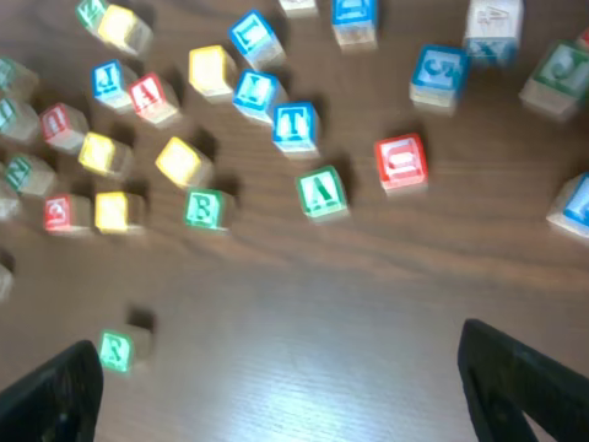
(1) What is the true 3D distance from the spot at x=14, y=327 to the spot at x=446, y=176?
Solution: Around 43.5 centimetres
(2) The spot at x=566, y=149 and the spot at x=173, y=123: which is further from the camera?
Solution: The spot at x=173, y=123
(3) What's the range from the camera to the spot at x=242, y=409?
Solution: Around 32.2 centimetres
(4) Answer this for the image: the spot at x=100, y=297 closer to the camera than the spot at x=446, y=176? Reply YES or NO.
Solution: NO
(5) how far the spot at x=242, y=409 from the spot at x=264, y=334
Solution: Around 6.4 centimetres
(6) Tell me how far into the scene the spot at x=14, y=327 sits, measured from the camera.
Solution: Around 39.0 centimetres
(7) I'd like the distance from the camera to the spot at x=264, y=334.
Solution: Around 32.3 centimetres
